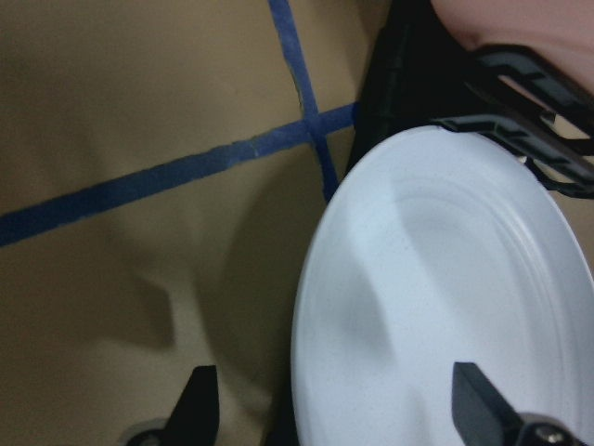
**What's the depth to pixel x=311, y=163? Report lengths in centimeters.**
Approximately 20.1 cm.

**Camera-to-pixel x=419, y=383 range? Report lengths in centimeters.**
Approximately 21.1 cm.

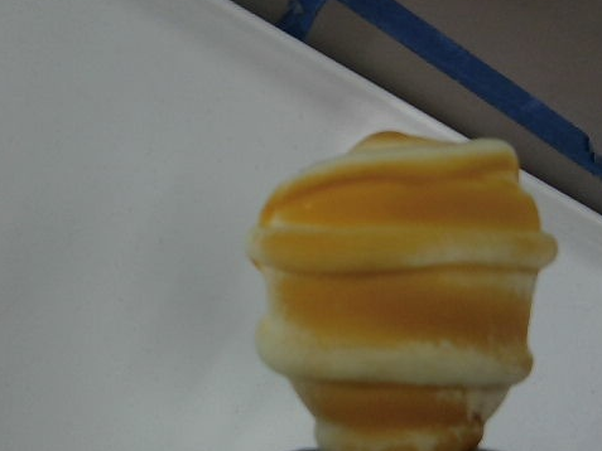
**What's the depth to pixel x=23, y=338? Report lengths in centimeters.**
Approximately 21.4 cm.

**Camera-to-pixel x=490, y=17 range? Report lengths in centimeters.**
Approximately 18.4 cm.

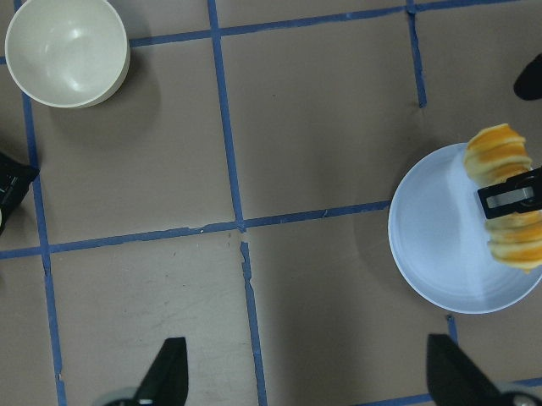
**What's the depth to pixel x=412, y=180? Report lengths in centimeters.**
Approximately 47.9 cm.

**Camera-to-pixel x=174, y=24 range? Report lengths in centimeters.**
Approximately 48.3 cm.

